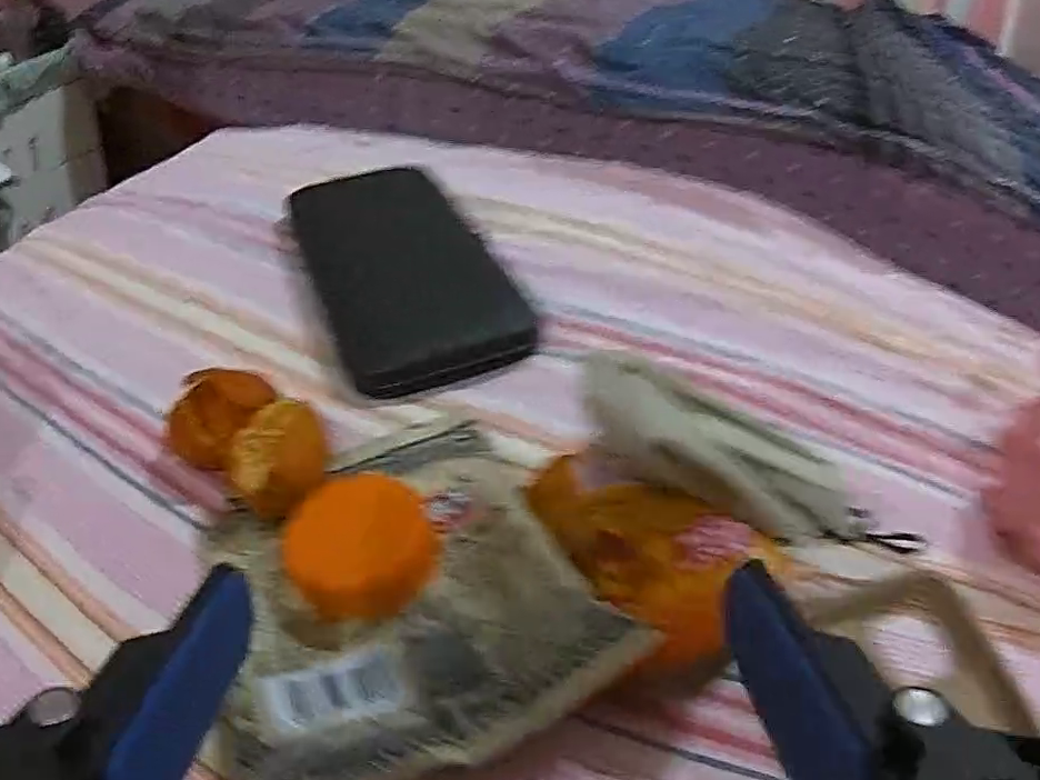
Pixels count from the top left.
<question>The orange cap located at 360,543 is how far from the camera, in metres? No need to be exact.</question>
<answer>0.17</answer>
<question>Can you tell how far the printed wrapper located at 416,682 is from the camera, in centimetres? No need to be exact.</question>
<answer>15</answer>
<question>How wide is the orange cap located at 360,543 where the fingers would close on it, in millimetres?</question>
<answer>40</answer>
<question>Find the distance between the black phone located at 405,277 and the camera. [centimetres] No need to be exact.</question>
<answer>29</answer>
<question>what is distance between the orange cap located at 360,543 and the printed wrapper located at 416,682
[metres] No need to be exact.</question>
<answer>0.04</answer>
